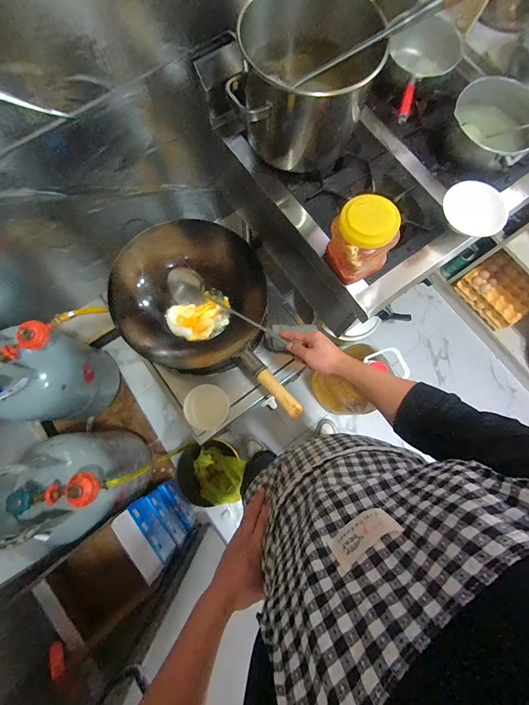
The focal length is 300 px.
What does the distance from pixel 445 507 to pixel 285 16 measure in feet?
2.84

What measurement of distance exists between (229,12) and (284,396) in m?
0.83

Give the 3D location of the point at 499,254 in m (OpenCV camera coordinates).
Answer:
(1.053, -0.441, 1.343)

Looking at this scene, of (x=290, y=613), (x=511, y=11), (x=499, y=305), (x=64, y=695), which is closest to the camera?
(x=290, y=613)

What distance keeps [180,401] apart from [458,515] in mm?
718

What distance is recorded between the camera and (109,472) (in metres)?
0.97

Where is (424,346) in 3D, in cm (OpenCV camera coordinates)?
(84.0, -3.4, 156.9)

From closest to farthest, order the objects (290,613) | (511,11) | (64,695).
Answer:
(290,613) < (64,695) < (511,11)

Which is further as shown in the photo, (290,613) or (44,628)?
(44,628)

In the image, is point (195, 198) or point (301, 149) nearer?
point (301, 149)

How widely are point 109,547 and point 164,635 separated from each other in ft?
1.98

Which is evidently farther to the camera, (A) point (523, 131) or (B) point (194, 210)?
(B) point (194, 210)

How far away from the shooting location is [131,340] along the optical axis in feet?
2.40

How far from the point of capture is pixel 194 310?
822mm

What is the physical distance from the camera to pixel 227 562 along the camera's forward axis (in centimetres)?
46.9

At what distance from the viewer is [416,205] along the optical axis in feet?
2.54

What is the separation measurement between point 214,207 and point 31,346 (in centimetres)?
77.8

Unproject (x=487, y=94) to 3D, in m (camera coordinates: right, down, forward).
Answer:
(0.577, -0.665, 0.773)

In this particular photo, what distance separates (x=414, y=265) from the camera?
0.77 m

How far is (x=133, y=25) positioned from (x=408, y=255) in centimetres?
87.9

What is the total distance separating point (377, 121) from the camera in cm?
81.3

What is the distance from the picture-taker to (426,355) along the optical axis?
1.56 meters

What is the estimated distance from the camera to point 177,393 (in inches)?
32.75
